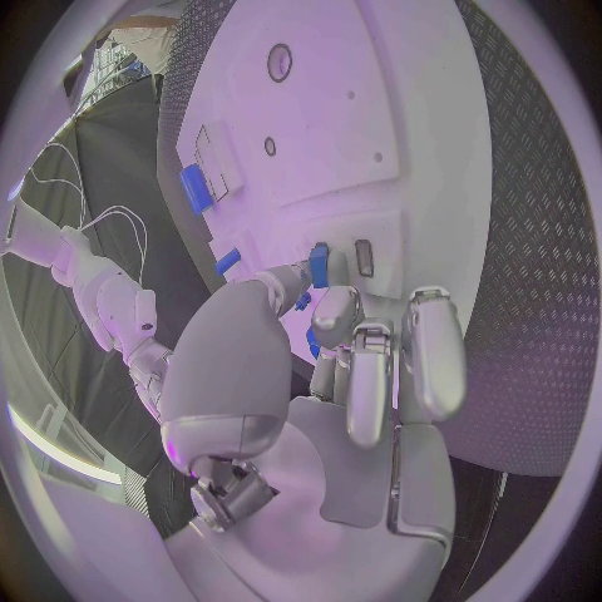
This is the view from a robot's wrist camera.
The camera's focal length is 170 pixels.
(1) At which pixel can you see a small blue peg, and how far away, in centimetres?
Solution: (320, 264), 11.8 cm
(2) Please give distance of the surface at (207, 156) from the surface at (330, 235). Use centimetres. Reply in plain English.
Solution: A string stretched from the surface at (207, 156) to the surface at (330, 235) would measure 15.2 cm.
